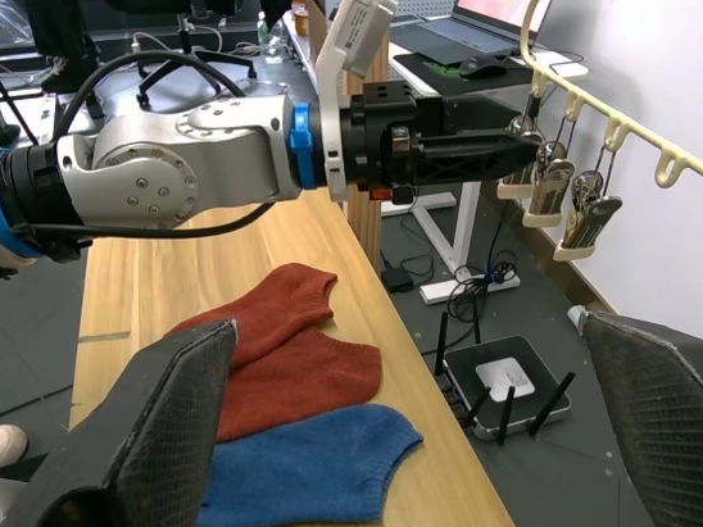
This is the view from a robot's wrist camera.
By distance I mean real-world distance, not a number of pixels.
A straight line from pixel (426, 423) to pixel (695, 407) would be 0.35 meters long.
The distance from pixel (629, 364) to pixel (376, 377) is 0.35 meters.
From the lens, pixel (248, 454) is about 0.37 meters away.
